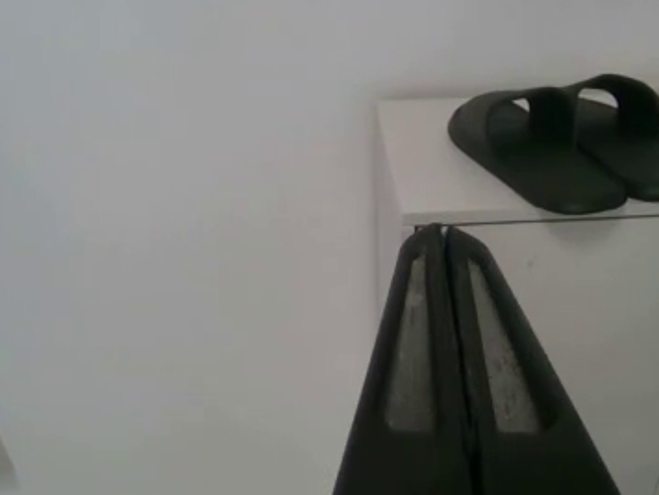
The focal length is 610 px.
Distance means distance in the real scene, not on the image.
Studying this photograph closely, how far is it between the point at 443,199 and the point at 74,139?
379mm

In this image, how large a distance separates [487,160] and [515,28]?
8.51 inches

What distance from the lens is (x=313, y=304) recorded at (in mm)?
668

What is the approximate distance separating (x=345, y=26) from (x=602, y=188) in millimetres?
292

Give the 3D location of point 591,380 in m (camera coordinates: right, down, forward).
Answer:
(0.191, 0.097, 0.420)

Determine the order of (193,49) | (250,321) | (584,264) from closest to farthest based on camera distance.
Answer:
1. (584,264)
2. (193,49)
3. (250,321)

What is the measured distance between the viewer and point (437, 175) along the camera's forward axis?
0.40 meters

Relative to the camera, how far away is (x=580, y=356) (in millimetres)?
408

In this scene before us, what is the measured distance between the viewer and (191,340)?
68.7 cm

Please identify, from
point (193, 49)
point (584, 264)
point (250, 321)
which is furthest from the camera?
point (250, 321)

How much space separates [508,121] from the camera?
444 millimetres

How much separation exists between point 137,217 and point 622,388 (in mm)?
469

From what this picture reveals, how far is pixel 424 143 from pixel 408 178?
7.4cm

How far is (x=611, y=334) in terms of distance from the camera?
15.71 inches

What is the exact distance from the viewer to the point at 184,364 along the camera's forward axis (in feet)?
2.30

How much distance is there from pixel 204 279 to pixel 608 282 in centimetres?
41.5

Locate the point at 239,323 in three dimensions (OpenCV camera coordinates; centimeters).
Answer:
(-9.8, 8.4, 67.8)

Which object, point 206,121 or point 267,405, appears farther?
point 267,405

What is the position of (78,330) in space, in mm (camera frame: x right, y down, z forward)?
(-269, 91, 679)

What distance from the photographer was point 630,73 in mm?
567

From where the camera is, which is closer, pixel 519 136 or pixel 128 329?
pixel 519 136

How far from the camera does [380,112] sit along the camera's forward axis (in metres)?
0.53

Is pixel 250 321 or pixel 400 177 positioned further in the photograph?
pixel 250 321
